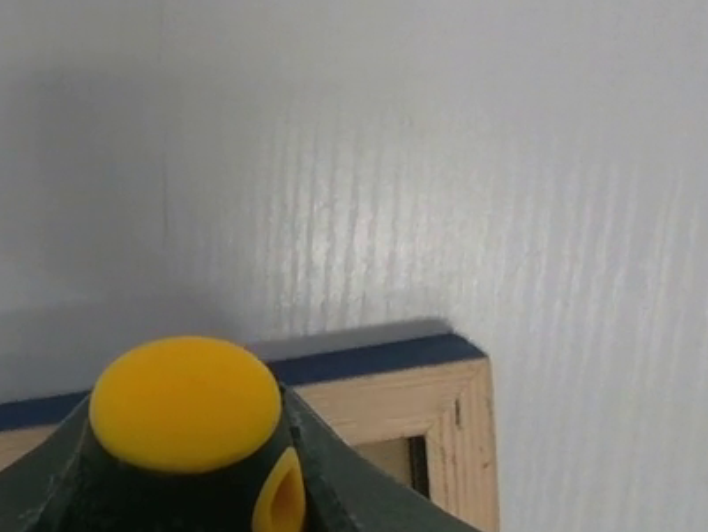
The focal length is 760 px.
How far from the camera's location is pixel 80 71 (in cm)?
14.7

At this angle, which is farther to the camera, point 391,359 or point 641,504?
point 641,504

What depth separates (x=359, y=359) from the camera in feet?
0.559

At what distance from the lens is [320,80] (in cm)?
16.1

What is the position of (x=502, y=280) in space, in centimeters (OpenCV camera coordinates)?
(3.2, 0.3, 18.1)

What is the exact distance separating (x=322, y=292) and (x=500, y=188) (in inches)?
1.76

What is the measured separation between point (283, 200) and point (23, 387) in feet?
0.231

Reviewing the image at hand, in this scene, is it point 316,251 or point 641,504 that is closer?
point 316,251

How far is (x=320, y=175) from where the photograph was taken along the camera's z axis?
16.5cm

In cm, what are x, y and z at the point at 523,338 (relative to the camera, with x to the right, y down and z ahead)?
(3.7, 1.6, 18.5)

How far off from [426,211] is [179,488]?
0.099 meters

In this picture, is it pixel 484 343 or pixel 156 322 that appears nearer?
pixel 156 322

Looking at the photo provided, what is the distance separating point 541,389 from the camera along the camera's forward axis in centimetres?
18.9

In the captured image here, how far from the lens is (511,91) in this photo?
0.172 m

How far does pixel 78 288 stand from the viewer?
15.5cm

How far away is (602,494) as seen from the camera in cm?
20.0

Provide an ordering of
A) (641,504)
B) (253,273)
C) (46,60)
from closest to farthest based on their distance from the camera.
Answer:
(46,60)
(253,273)
(641,504)

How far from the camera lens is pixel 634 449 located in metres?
0.199

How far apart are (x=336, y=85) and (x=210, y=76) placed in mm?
26

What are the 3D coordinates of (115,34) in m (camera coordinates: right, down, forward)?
(-0.048, -0.047, 0.148)

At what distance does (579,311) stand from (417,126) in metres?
0.059

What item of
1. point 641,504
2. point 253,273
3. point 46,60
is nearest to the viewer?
point 46,60

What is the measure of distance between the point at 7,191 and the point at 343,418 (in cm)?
8.6
